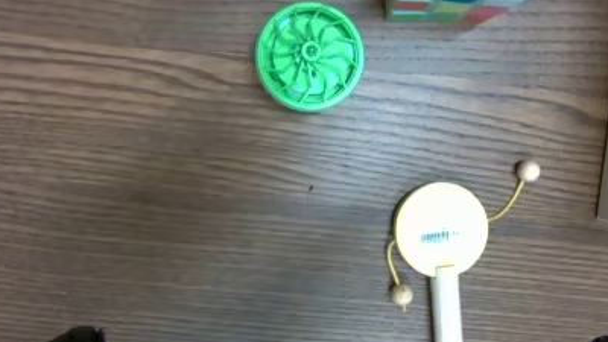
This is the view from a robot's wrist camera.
How far is the point at <81, 254> from where the picture was taken? Use a full sentence.
The point at <81, 254> appears at a camera distance of 26.3 centimeters.

What's the distance from my viewpoint to the point at <154, 99>? Use a full sentence.
Looking through the camera, the point at <154, 99> is about 25.8 centimeters away.

distance camera the point at <289, 260>
Use a full sentence.
From the viewpoint of this photo, the point at <289, 260> is 26.5 centimeters away.

Depth estimate for the point at <313, 96>, please. Use a full sentence.
The depth of the point at <313, 96> is 23.7 centimeters.

What's the camera's distance to the point at <114, 321>? Use a full sentence.
The point at <114, 321> lies at roughly 26.5 centimeters from the camera.

distance from camera to the point at <344, 123>? Use a full sentence.
The range from the camera to the point at <344, 123> is 26.0 centimeters.

